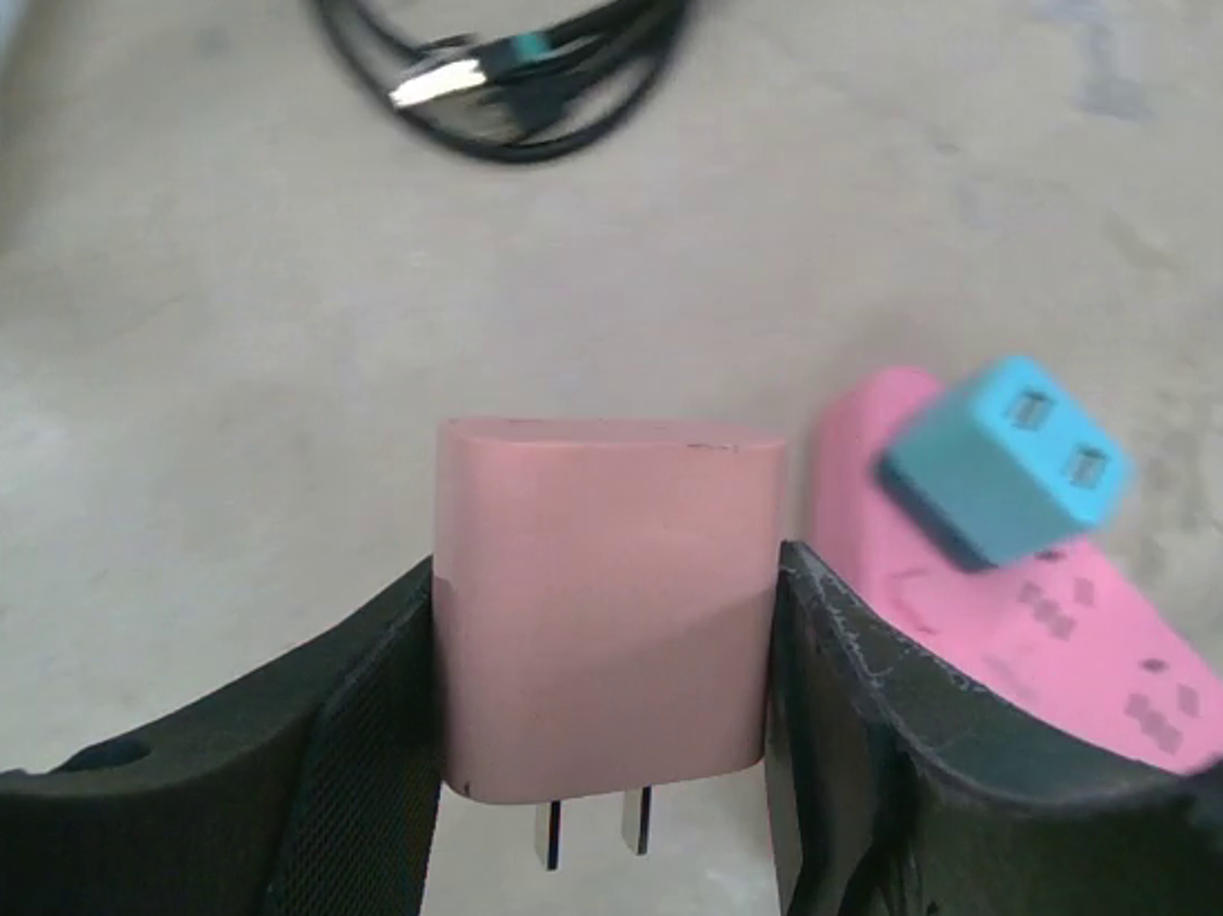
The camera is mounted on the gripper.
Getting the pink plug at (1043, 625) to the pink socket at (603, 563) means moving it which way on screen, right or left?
left
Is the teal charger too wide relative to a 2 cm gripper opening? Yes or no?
yes
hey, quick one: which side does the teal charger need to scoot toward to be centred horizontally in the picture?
left
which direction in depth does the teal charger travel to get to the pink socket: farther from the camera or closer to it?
closer
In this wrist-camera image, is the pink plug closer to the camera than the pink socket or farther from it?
farther
